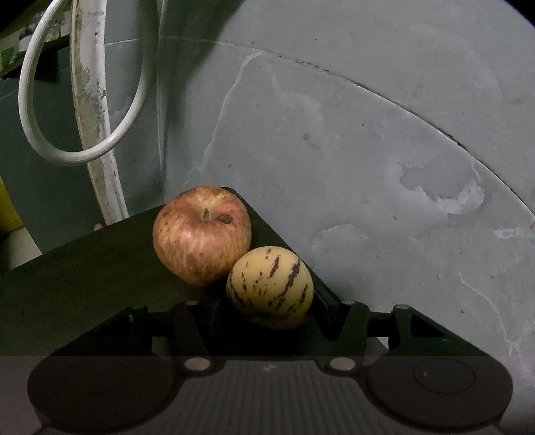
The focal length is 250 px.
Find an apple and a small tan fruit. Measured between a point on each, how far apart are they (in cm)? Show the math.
Apple: at (201, 231), depth ≈ 14.1 cm
Small tan fruit: at (270, 287), depth ≈ 12.8 cm
Offset in the image plane ≈ 5.0 cm
Depth offset = 14.1 - 12.8 = 1.3 cm
Total distance = √(offset in the image plane² + depth offset²) = √(5.0² + 1.3²) = 5.2 cm
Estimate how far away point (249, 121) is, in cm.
19.9
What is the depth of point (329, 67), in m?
0.12
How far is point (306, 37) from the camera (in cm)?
12.2
